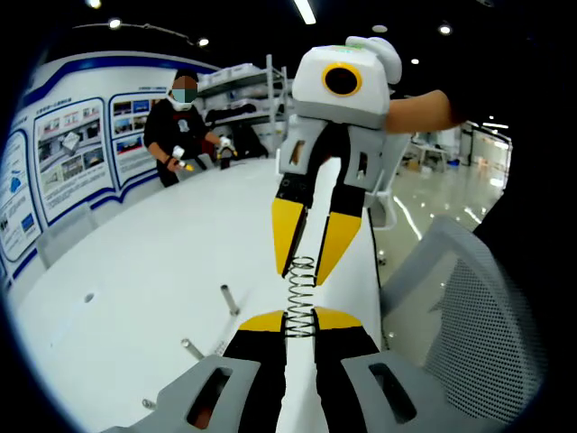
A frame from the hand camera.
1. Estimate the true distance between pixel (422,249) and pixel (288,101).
10.5 feet
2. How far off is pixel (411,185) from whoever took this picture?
9.9 feet
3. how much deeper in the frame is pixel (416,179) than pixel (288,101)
1.9 feet
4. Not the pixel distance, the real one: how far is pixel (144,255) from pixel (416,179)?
13.9 feet
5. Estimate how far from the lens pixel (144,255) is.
1.3 feet
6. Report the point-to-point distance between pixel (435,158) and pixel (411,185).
6.5 feet
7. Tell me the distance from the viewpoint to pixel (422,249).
0.7 feet
